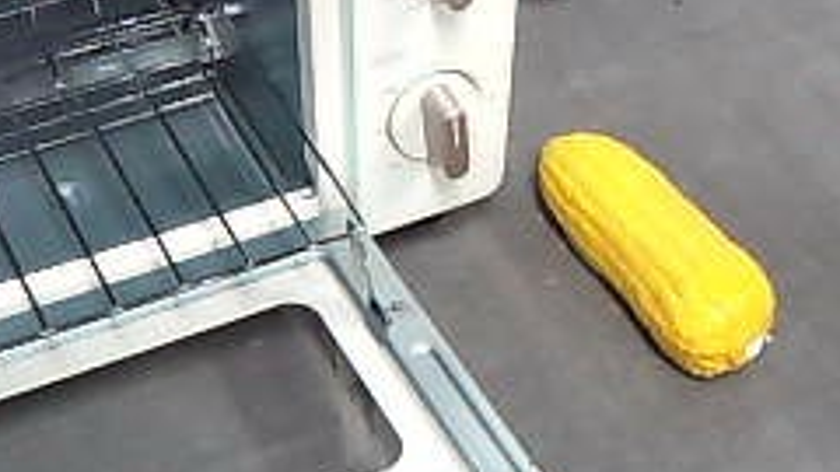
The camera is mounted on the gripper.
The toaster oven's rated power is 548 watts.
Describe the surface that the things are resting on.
They are resting on a plain, dark grey surface.

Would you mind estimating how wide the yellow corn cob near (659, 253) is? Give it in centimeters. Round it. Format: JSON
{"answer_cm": 4}

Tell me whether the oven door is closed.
No, it is open.

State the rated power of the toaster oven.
The toaster oven is rated at 548 watts.

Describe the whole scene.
A white toaster oven with its door open sits on the left, showing a wire rack inside and a knob on its front panel. To the right of it, a yellow object that looks like a toy corn cob lies on a dark grey surface.

